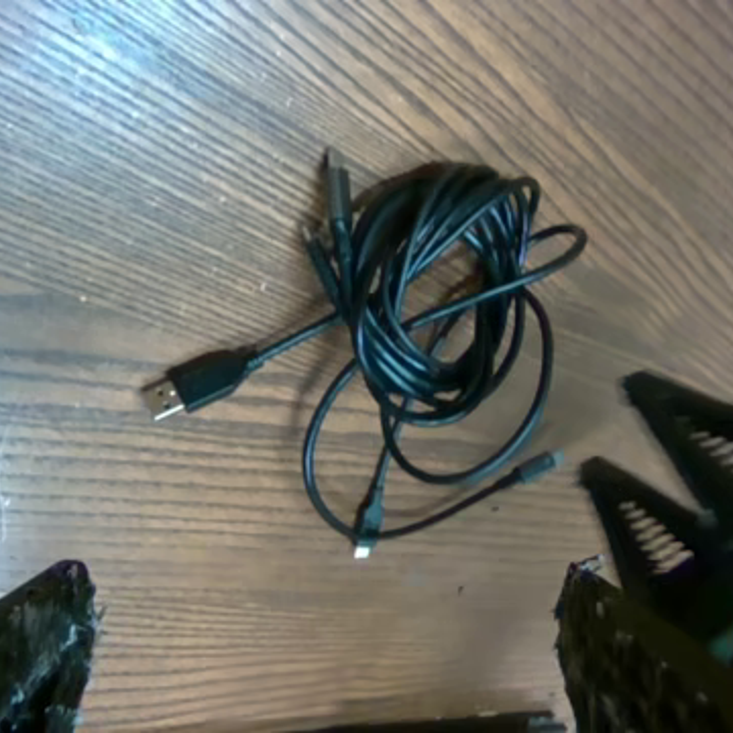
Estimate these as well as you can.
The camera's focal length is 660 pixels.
The coil @ column 438, row 306 sits 0.22 meters from the gripper's fingertips.
For the fingertips to be even with the USB plug @ column 194, row 383, the arm must advance 0.16 meters.
The off-center distance of the USB plug @ column 194, row 383 from the gripper centerline is 0.06 meters left.
